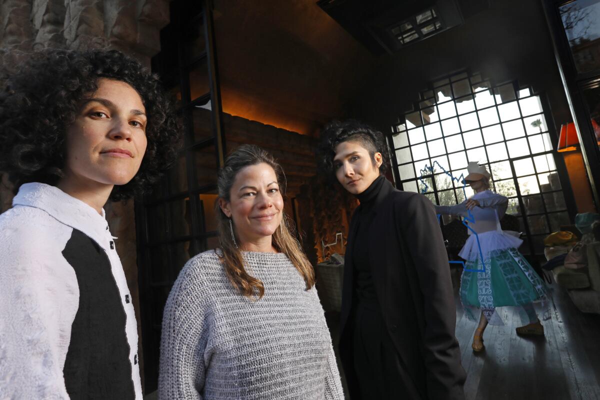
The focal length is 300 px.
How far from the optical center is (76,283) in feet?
1.88

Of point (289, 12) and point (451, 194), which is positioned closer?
point (289, 12)

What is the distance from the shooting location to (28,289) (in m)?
0.49

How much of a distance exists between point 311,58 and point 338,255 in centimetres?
414

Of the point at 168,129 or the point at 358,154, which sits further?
the point at 358,154

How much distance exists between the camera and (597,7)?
186 centimetres

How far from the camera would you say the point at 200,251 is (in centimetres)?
226

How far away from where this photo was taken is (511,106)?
7.26 m

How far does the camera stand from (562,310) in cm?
388

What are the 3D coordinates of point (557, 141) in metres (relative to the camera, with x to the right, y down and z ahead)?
(5.84, -1.33, 6.77)

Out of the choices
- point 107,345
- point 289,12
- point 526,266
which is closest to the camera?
point 107,345

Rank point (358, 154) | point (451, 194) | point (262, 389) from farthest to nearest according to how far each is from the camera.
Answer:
point (451, 194) → point (358, 154) → point (262, 389)

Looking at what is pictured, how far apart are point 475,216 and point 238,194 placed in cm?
311

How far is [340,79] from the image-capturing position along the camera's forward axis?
7.36 meters

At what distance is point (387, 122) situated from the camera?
8266mm

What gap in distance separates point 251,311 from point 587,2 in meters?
2.70

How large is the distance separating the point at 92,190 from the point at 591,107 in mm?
2639

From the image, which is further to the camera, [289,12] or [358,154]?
[289,12]

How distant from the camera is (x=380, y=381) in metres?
1.33

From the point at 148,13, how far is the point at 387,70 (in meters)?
7.11

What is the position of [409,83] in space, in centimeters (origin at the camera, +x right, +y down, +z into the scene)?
(296, -315, 810)

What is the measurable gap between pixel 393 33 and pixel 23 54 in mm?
4294

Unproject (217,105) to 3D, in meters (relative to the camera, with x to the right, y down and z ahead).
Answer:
(-0.59, -0.67, 2.11)
